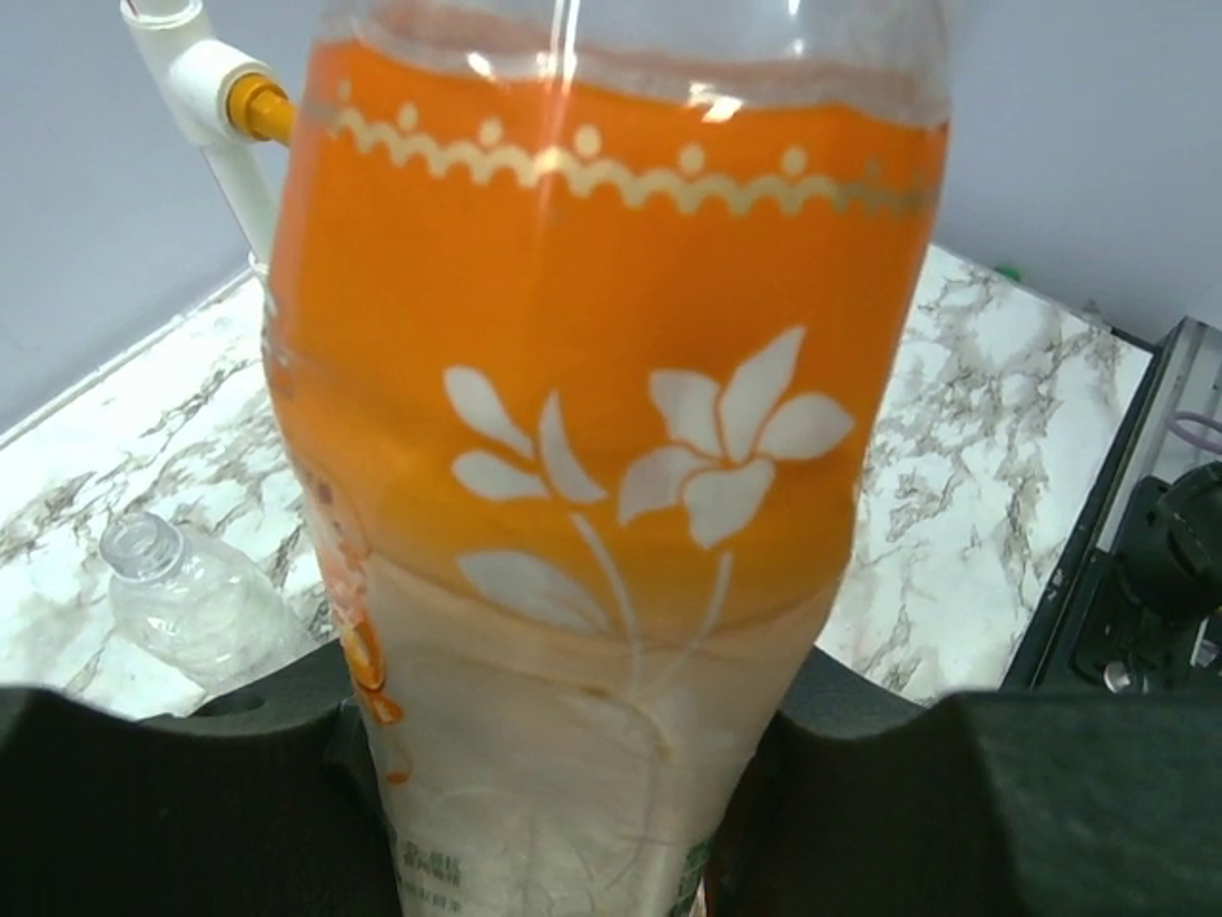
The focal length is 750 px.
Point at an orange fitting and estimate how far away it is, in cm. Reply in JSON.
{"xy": [260, 109], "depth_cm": 33.8}
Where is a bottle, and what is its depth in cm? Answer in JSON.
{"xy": [193, 600], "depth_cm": 35.3}
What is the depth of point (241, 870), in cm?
3.0
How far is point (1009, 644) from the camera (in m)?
0.54
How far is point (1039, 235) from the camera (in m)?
0.74
